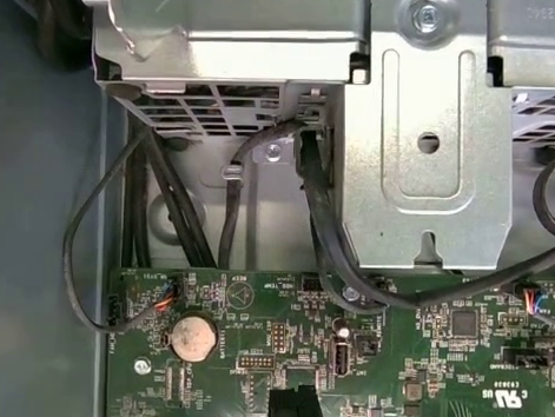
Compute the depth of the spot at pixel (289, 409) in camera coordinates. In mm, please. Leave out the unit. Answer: 137
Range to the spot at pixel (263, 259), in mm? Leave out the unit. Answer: 228
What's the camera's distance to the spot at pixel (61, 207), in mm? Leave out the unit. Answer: 170
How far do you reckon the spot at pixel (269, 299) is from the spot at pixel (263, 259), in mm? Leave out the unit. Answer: 23
